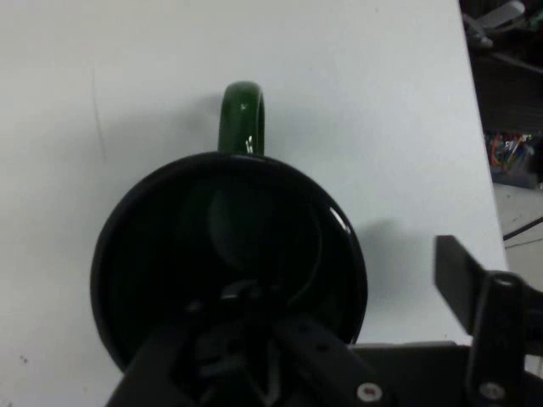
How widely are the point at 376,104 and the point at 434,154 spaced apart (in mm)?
34

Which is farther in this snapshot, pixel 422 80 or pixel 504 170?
pixel 504 170

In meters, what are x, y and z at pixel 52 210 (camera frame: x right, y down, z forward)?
(-0.100, 0.004, 0.234)

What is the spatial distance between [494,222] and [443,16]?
0.092 meters

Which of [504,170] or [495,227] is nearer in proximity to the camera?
[495,227]

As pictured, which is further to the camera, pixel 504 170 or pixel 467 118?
pixel 504 170

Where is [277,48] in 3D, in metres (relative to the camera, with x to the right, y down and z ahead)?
(0.002, -0.066, 0.221)

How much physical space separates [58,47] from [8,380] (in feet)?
0.518

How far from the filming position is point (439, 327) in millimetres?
236

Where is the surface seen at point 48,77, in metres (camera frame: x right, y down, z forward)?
(-0.097, -0.055, 0.225)

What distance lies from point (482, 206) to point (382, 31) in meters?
0.088

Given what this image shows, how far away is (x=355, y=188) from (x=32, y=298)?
0.157 m

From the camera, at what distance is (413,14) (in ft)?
0.711

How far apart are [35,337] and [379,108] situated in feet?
0.625

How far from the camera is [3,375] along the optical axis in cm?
24.7

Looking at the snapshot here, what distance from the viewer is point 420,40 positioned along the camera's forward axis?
0.716 ft

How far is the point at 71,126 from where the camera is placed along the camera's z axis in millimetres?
228

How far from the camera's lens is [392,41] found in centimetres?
21.9

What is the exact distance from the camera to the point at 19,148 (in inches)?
9.08

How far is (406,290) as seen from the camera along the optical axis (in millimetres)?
234

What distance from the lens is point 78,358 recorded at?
244mm
